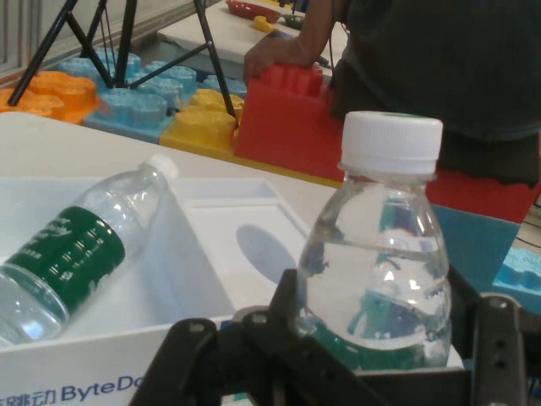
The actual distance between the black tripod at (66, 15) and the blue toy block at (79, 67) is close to 0.253 m.
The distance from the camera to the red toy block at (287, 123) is 0.976 m.
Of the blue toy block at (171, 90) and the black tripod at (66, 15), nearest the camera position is the black tripod.
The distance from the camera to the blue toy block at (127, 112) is 1.001 m.
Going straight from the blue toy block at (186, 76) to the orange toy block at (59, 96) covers 0.367 m.
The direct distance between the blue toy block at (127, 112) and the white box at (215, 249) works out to 0.680 m.
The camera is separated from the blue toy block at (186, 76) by 1.283 m.
